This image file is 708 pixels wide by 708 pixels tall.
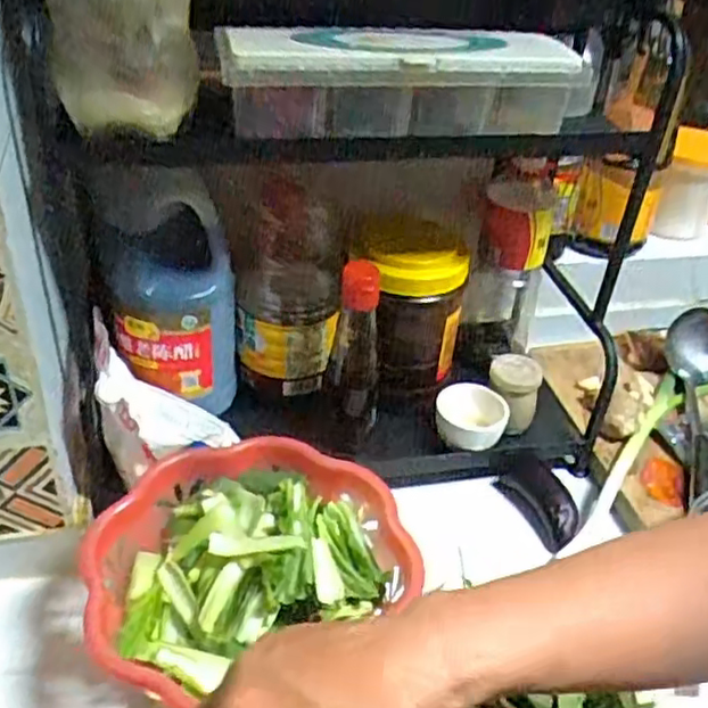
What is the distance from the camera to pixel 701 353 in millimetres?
898

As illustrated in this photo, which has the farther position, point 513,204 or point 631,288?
point 631,288

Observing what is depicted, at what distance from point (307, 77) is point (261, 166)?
0.304ft

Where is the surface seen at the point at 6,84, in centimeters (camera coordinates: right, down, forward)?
(-24.1, -18.6, 51.7)

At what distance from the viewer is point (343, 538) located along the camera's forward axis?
61.7cm

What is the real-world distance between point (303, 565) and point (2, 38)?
436 mm

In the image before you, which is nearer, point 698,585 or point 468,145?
point 698,585

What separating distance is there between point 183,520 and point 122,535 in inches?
2.05

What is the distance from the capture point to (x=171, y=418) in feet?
2.112

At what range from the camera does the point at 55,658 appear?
1.982 feet

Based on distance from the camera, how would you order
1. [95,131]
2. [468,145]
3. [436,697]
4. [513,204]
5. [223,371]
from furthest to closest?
[513,204] > [223,371] > [468,145] > [95,131] > [436,697]

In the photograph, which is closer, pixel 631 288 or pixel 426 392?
pixel 426 392

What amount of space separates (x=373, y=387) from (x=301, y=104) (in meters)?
0.288

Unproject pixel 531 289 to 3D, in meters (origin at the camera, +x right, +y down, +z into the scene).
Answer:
(0.201, -0.073, 0.848)

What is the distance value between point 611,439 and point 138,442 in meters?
0.487

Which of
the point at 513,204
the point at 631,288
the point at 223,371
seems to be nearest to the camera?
the point at 223,371

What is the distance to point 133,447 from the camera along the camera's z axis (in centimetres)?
63.6

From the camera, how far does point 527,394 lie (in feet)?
2.515

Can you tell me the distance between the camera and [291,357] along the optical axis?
762 mm

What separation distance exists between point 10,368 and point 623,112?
1.911 feet

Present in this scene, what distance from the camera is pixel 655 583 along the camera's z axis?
320mm

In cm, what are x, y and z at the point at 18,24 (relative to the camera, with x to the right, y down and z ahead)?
(-22.8, -22.4, 50.8)

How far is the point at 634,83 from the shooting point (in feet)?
2.229
